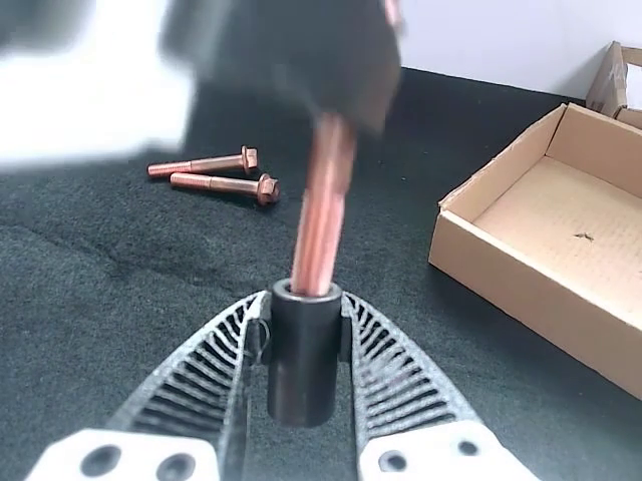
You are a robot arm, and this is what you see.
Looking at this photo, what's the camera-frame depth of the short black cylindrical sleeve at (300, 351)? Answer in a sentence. That's 119 millimetres.
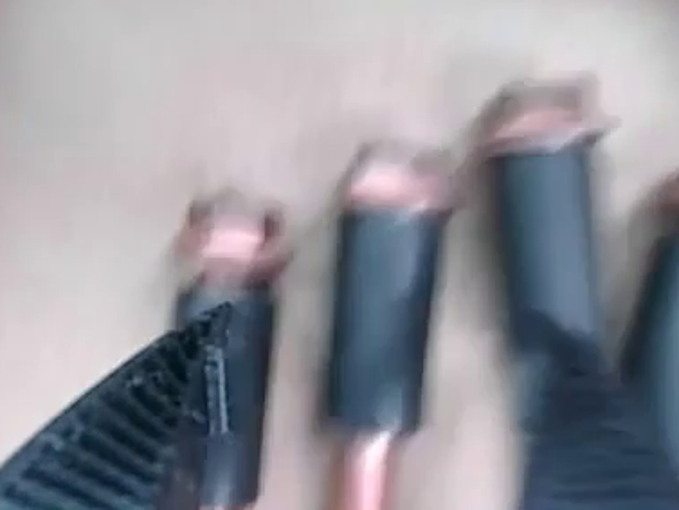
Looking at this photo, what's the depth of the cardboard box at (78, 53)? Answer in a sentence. That's 143 millimetres.
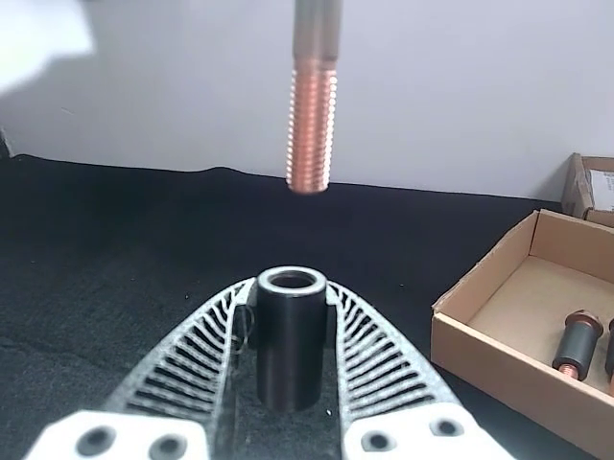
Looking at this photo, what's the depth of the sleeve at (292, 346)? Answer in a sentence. That's 118 millimetres.
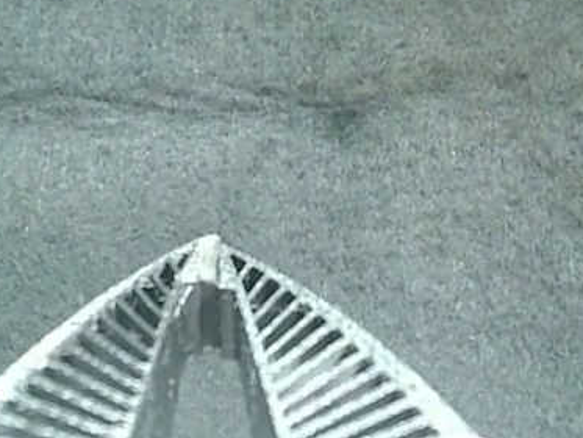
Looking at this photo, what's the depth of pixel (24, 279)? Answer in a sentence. That's 169 millimetres.
